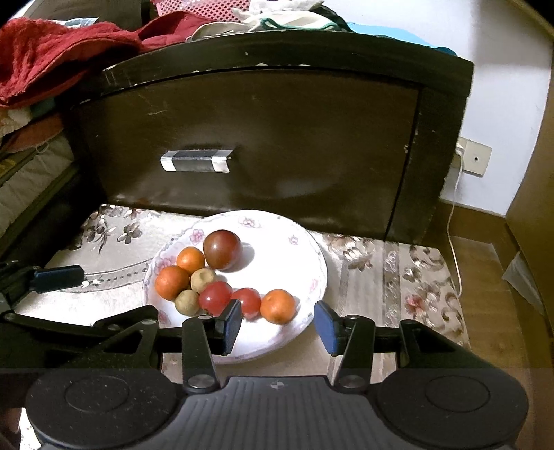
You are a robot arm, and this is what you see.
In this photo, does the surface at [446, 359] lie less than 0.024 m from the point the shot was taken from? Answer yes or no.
no
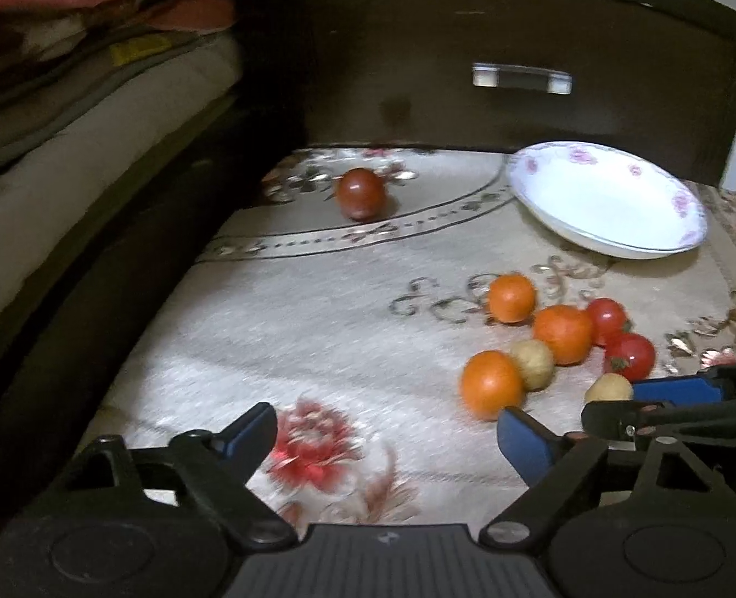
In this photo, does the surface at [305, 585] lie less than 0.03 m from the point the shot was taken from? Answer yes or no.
no
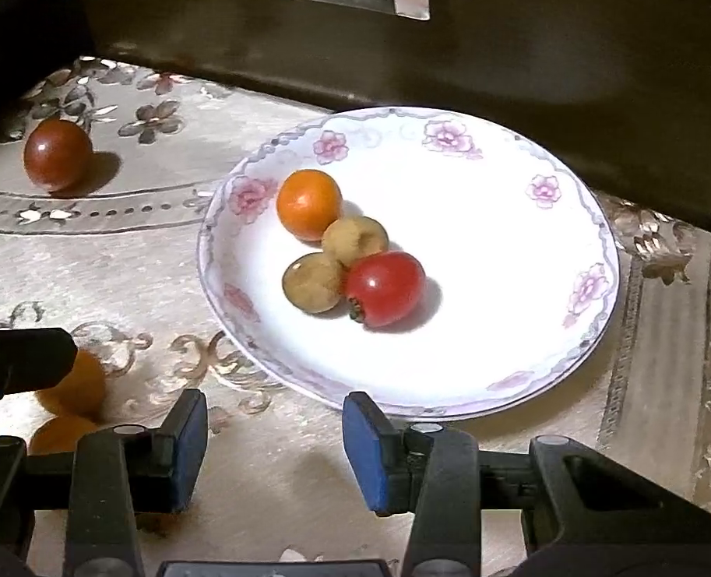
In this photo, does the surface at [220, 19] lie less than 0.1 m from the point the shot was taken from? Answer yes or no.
no
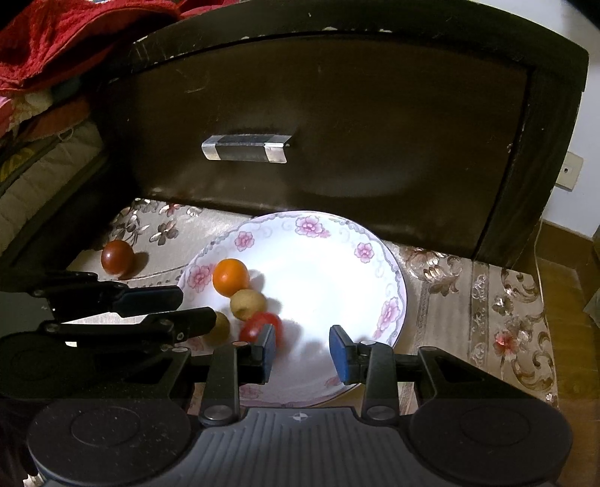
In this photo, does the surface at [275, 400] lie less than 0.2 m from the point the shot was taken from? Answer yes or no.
yes
